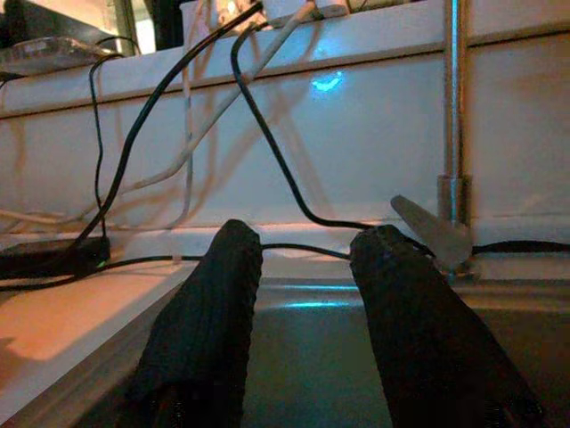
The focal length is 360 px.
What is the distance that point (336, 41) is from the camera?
32.0 cm

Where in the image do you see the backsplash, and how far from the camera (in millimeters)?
[327, 82], 348 millimeters

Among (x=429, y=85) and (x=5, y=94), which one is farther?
(x=5, y=94)

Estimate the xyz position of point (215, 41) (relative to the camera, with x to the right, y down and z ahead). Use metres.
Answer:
(-0.068, -0.165, 0.349)

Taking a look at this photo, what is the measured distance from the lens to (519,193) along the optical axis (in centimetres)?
33.8

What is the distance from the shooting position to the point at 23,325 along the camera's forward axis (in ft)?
1.039

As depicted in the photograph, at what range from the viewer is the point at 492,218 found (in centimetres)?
34.8

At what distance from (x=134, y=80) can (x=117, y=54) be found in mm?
49

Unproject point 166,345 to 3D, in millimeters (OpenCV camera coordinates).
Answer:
(-21, 23, 62)

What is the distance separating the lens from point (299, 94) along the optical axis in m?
0.358

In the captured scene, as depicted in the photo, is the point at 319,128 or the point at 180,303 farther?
the point at 319,128

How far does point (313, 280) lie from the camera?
1.106ft

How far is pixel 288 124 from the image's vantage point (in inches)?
14.55

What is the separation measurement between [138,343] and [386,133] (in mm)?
282

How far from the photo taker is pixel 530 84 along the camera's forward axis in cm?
30.8

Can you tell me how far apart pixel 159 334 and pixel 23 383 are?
24.5 cm

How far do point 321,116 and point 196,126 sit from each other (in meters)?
0.137

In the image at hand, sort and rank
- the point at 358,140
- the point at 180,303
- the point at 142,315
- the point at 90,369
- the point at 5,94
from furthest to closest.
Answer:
1. the point at 5,94
2. the point at 358,140
3. the point at 142,315
4. the point at 90,369
5. the point at 180,303
